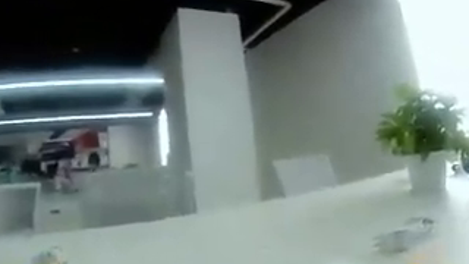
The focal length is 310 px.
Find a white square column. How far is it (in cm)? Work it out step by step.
Location: (200, 59)
Endpoints: (168, 113), (249, 102)
Size in the image = √((249 − 168)² + (113 − 102)²) = 82 px
Real size ≈ 84.2 cm
Depth = focal length × real size ÷ size in the image = 310 × 84.2 ÷ 82 = 318.3 cm
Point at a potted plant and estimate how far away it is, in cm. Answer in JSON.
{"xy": [421, 132], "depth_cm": 81.7}
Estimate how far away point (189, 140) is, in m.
2.879
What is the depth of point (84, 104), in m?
4.410
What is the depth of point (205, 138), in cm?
294.8
